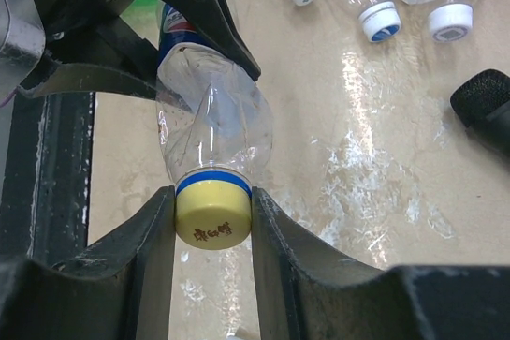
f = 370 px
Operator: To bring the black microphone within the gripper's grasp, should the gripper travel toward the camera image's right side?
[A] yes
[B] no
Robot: [A]
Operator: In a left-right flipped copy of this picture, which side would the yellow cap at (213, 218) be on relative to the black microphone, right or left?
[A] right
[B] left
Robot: [A]
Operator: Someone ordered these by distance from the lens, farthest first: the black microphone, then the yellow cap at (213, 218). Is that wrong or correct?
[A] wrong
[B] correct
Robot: [B]
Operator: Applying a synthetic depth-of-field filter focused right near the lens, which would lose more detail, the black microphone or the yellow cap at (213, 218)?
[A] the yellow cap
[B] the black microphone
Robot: [B]
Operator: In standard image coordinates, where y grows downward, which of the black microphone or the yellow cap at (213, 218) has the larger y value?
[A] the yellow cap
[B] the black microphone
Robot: [A]
